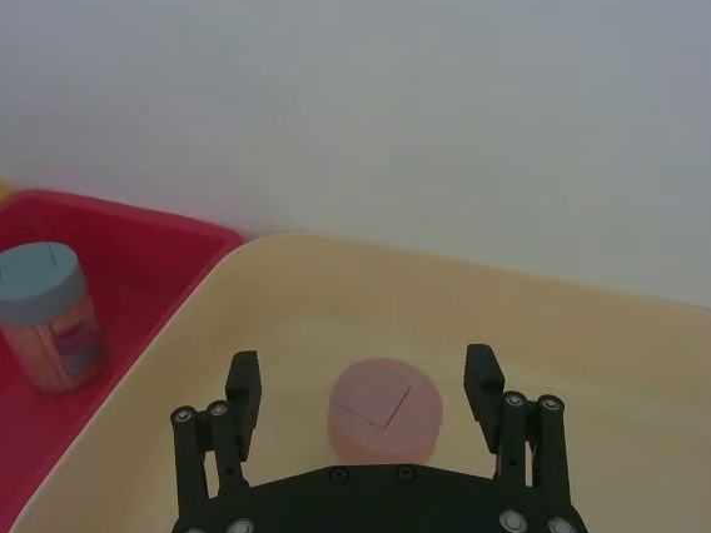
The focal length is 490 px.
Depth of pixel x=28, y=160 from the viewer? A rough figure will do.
0.35m

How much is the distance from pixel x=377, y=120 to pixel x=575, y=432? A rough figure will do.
0.21m

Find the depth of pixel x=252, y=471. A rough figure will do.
0.27m

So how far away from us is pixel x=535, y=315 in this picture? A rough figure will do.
0.29m

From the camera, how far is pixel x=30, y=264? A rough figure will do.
0.26m

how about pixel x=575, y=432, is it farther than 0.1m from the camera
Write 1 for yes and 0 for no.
1

